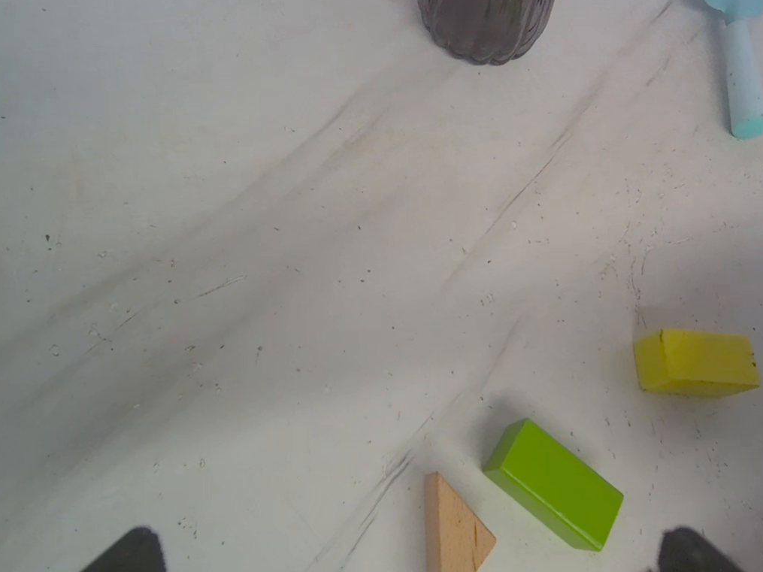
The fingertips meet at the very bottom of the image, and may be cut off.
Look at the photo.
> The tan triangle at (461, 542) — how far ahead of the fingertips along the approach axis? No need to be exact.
9 centimetres in the pointing direction.
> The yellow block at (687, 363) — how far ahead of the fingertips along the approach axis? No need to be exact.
18 centimetres in the pointing direction.
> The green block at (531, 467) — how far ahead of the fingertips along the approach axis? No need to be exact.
12 centimetres in the pointing direction.
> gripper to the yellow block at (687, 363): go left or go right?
It's right for the yellow block at (687, 363).
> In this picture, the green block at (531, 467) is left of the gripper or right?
Should be right.
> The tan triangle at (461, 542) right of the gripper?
Yes
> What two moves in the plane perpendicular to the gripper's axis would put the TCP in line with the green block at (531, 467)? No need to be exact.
The in-plane displacement from the gripper axis to the green block at (531, 467) amounts to 6 centimetres right and 11 centimetres down.
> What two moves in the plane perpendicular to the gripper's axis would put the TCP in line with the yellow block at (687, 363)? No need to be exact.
The in-plane displacement from the gripper axis to the yellow block at (687, 363) amounts to 16 centimetres right and 9 centimetres down.
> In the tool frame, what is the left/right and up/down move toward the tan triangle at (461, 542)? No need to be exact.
The gripper should go 2 centimetres right and 12 centimetres down.
